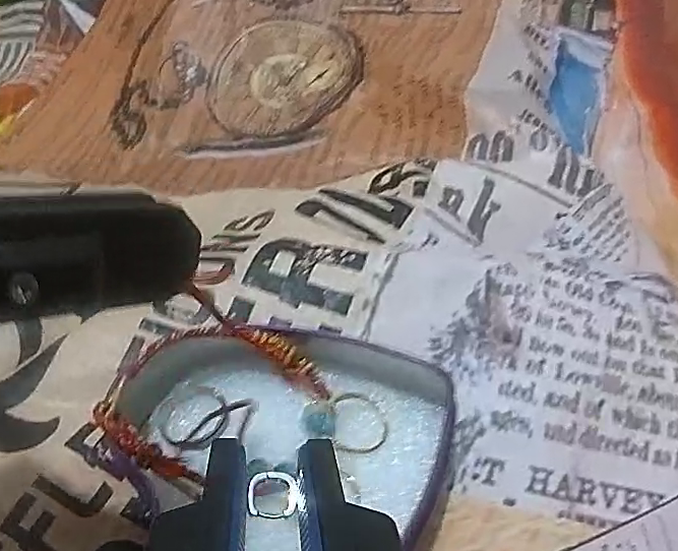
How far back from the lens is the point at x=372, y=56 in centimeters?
47 centimeters.

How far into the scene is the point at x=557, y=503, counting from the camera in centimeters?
18 centimeters.

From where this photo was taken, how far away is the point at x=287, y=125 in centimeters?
46 centimeters.

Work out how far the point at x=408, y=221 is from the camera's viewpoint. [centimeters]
29 centimeters.

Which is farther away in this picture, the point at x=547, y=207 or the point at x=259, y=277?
The point at x=547, y=207.

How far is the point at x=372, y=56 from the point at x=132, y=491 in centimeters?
39 centimeters.

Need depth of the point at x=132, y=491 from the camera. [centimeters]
18 centimeters.

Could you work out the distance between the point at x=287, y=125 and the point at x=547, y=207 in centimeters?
21 centimeters.

